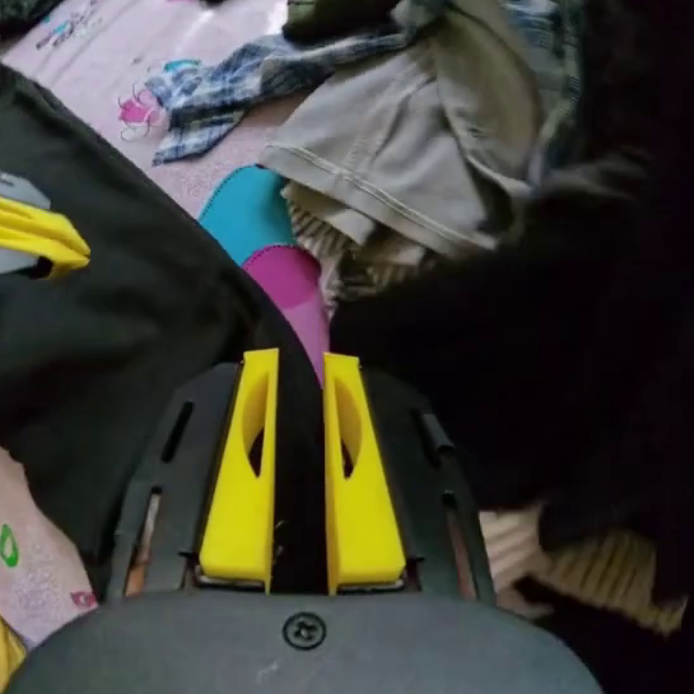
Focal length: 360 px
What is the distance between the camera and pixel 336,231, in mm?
253 mm
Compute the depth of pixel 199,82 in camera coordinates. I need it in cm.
28.4 cm
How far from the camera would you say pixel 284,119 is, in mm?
294 mm
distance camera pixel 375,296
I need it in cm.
21.6 cm
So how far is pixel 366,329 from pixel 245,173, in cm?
18.9 cm
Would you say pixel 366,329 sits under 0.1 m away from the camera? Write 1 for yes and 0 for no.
0
